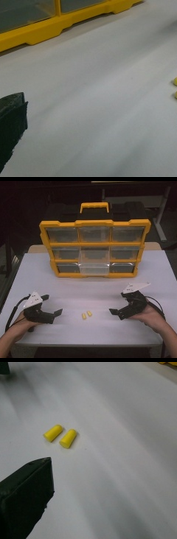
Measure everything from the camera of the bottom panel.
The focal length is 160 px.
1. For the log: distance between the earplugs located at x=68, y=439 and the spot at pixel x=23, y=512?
Looks like 13.5 centimetres.
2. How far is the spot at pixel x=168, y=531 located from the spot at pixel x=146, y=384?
It's about 19.7 centimetres.
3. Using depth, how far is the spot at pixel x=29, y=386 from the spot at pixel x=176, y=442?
Somewhere around 26.3 centimetres.
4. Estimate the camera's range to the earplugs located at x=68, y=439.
Roughly 19.7 centimetres from the viewpoint.
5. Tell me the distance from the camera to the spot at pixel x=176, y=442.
About 16.6 centimetres.
